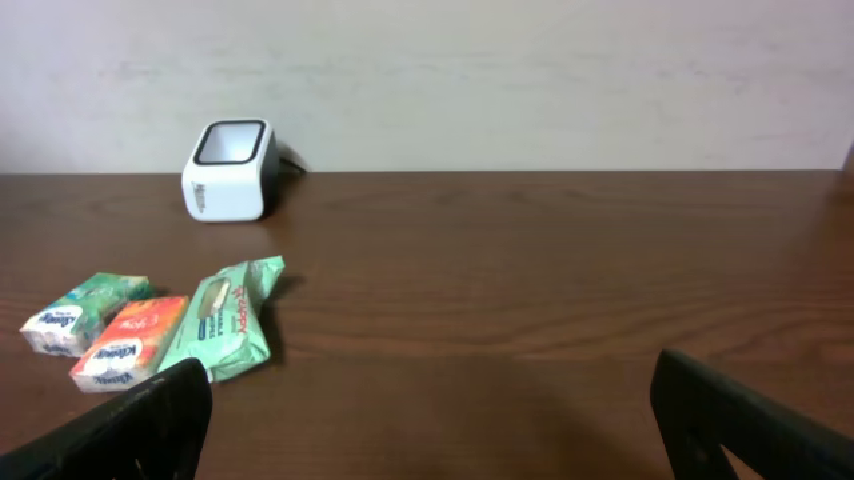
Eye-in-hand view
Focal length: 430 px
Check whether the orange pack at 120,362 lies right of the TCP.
Nope

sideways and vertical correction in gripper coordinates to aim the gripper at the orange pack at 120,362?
Left: 198 mm, down: 118 mm

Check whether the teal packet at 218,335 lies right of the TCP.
Nope

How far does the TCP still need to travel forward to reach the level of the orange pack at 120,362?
Approx. 148 mm

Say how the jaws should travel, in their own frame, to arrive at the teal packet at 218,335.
Left: 140 mm, down: 109 mm, forward: 165 mm

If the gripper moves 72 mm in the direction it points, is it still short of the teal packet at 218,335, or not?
Yep

